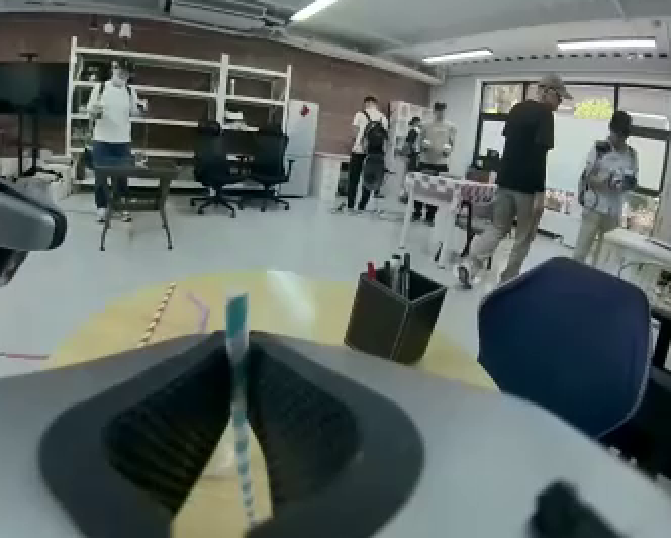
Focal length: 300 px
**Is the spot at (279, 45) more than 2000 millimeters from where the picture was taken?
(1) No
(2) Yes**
2

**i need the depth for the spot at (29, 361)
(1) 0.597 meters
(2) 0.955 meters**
2

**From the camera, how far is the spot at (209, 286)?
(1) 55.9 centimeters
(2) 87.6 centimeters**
1

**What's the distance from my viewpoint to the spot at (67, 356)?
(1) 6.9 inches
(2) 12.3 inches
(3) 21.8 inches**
2

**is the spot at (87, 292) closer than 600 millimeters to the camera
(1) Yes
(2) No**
2

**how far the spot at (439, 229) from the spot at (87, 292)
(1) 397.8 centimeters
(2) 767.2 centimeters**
1

